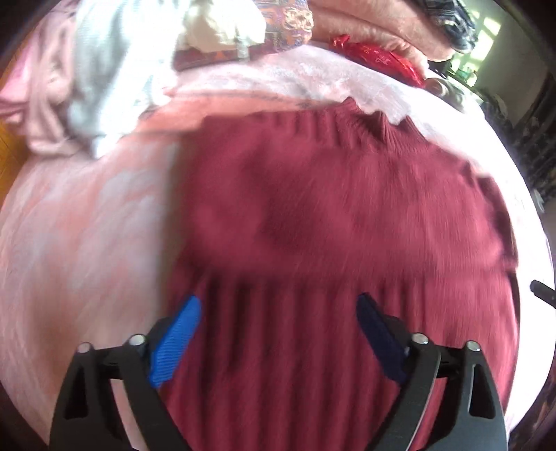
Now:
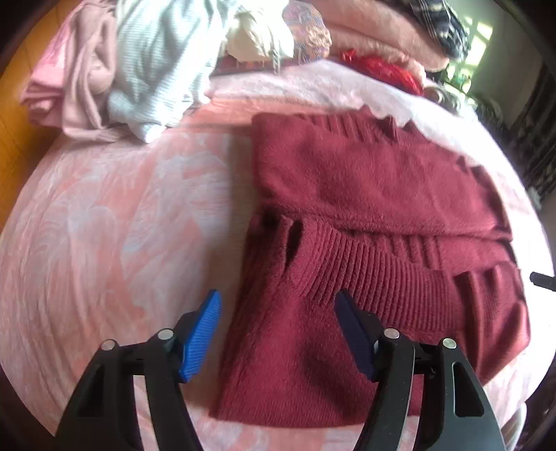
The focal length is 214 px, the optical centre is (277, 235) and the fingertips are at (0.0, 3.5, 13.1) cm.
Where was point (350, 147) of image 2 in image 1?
[317, 159]
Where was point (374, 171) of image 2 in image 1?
[347, 191]
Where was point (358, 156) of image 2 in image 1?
[326, 171]
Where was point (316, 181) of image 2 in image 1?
[261, 209]
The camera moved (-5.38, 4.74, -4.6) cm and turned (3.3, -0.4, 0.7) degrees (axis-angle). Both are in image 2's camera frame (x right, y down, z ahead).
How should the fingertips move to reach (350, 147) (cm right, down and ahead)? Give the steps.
In image 1: (317, 159)
Lens distortion: too large to triangulate
Depth by eye ≈ 24.4 cm
Right of the camera ≈ 9.3 cm
Down from the camera ≈ -11.2 cm
Offset = (right, down, depth) - fingertips = (9.3, -11.2, 24.4) - (0.0, 3.5, 13.1) = (9.3, -14.7, 11.3) cm
Would the fingertips close on that exact spot? no
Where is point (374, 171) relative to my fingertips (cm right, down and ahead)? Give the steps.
In image 1: (347, 191)
Lens distortion: too large to triangulate
Depth by eye ≈ 23.2 cm
Right of the camera ≈ 11.8 cm
Down from the camera ≈ -7.8 cm
Offset = (right, down, depth) - fingertips = (11.8, -7.8, 23.2) - (0.0, 3.5, 13.1) = (11.8, -11.3, 10.1) cm
Would the fingertips close on that exact spot? no
